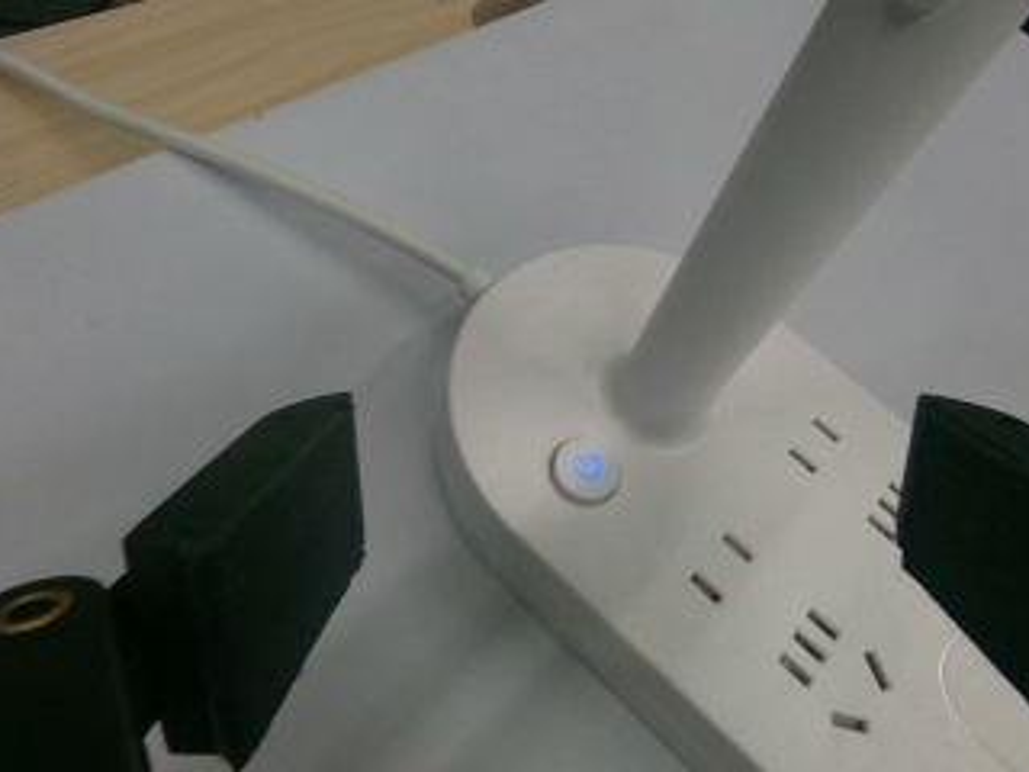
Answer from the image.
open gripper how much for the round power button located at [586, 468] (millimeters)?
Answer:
16 mm.
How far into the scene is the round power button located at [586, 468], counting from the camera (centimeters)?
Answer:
16 cm.
